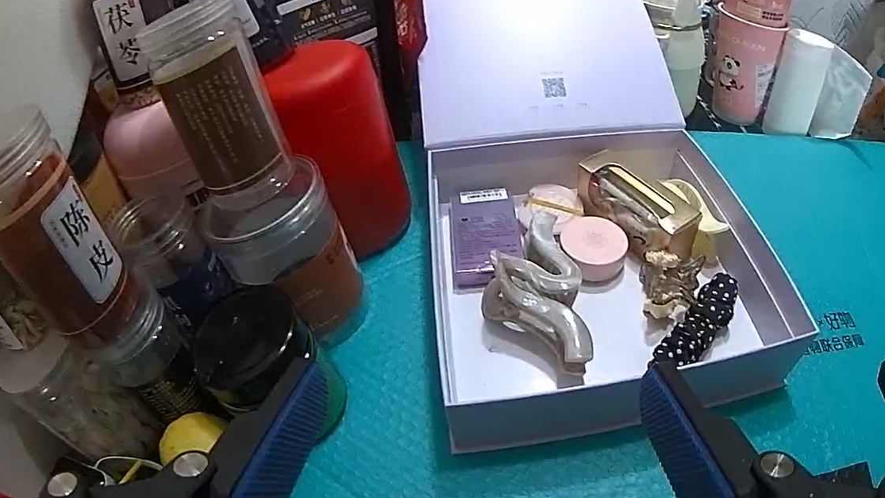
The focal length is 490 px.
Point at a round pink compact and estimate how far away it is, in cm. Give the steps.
Location: (593, 249)
Edge pixels: (578, 217), (616, 277)
Span in the image = √((616 - 578)² + (277 - 217)²) = 71 px
True span ≈ 5.3 cm
Distance from the camera = focal length · true span / span in the image = 490 · 5.3 / 71 = 36.6 cm
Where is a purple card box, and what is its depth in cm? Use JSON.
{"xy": [478, 233], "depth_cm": 36.8}
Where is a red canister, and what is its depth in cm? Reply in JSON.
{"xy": [331, 141], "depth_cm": 30.9}
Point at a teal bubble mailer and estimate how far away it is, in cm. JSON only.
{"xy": [339, 460], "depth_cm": 26.0}
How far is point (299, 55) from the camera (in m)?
0.32
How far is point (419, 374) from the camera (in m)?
0.30
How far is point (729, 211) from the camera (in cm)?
33.2
